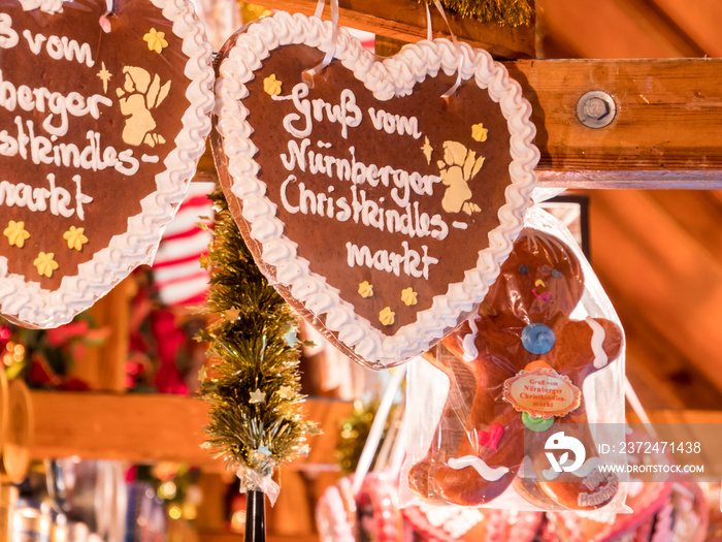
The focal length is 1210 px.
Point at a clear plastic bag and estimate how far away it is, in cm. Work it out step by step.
Position in the image: (523, 389)
Opposite edges: (484, 505), (572, 238)
Size in the image = sqrt((572 - 484)**2 + (505 - 238)**2) = 281 px
Physical size ~ 25.5 cm
Depth = focal length * physical size / size in the image = 1210 * 25.5 / 281 = 109.8 cm
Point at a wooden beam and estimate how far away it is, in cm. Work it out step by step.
Position in the image: (154, 428)
Opposite edges: (36, 425), (336, 435)
Size in the image = sqrt((336 - 36)**2 + (435 - 425)**2) = 300 px
Physical size ~ 47.8 cm
Depth = focal length * physical size / size in the image = 1210 * 47.8 / 300 = 192.8 cm
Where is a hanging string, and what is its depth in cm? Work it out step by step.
Position in the image: (378, 428)
Opposite edges: (353, 493), (401, 365)
Size in the image = sqrt((401 - 353)**2 + (493 - 365)**2) = 137 px
Physical size ~ 15.7 cm
Depth = focal length * physical size / size in the image = 1210 * 15.7 / 137 = 138.7 cm
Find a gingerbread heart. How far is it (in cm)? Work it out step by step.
Position in the image: (370, 180)
Opposite edges: (250, 25), (472, 310)
Size in the image = sqrt((472 - 250)**2 + (310 - 25)**2) = 361 px
Physical size ~ 29.0 cm
Depth = focal length * physical size / size in the image = 1210 * 29.0 / 361 = 97.2 cm
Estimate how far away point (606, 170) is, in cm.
110.9
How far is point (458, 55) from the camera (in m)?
1.022
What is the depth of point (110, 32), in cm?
90.8
